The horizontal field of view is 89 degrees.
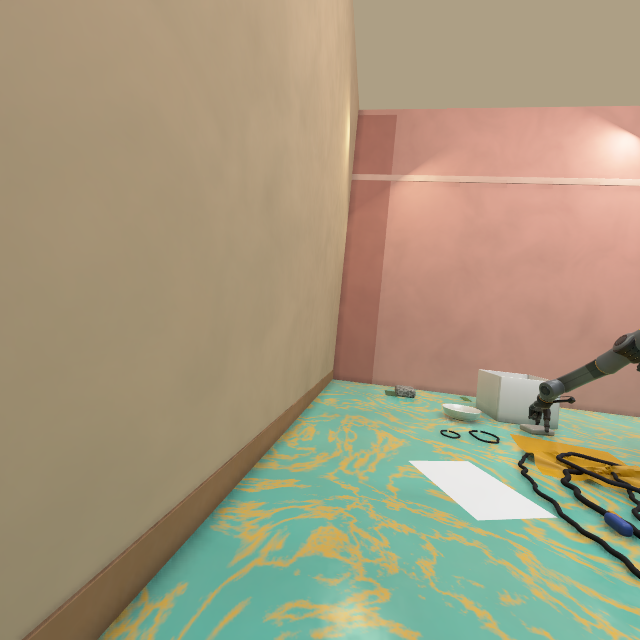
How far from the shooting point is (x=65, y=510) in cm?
32.7

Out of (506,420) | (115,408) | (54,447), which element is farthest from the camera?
(506,420)

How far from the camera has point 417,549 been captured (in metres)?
0.60

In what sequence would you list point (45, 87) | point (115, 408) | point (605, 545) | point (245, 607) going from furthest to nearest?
point (605, 545)
point (245, 607)
point (115, 408)
point (45, 87)

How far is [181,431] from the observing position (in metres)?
0.52

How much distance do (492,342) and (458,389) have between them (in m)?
0.44

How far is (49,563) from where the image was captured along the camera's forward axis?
31.5 cm

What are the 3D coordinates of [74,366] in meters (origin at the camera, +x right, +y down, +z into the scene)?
(-0.245, 0.046, 0.322)

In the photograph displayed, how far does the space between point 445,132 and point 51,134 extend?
292.5 centimetres

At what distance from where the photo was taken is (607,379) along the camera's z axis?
90.96 inches

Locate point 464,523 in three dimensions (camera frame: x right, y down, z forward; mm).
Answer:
(315, 444, 704)

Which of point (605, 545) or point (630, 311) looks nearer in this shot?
point (605, 545)

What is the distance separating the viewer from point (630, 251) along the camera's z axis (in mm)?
2325

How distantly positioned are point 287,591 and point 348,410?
1164 mm

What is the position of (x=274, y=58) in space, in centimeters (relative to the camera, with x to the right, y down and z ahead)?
(-10.8, -62.0, 76.6)

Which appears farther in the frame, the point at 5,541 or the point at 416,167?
the point at 416,167

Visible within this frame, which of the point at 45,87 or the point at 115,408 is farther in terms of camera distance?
the point at 115,408

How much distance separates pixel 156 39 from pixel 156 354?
0.39m

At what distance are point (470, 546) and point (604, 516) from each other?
1.328ft

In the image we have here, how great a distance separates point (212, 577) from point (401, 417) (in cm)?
123.8

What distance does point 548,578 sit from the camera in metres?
0.56

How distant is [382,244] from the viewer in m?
2.61

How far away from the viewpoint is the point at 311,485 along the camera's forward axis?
806 millimetres
